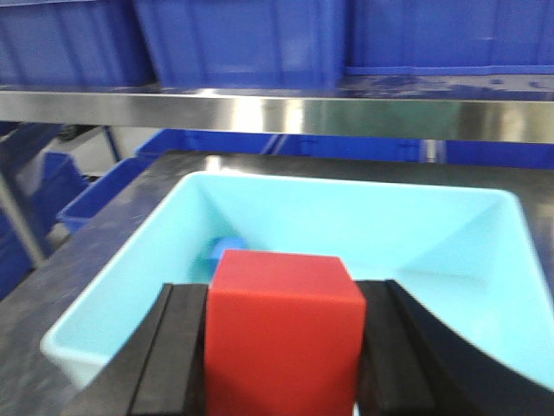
Camera distance of point column 320, row 34 (inches)? Roughly is fine.
~26 inches.
Work out how far point column 180, row 25 is from the camera's viewpoint. In inches, please. Roughly is fine.
~28 inches.
Find the depth of point column 125, row 172. In inches, please. Roughly is fine.
~50 inches.
the camera and the red cube at pixel column 281, row 339 more than 9 inches apart? (Y/N)
N.
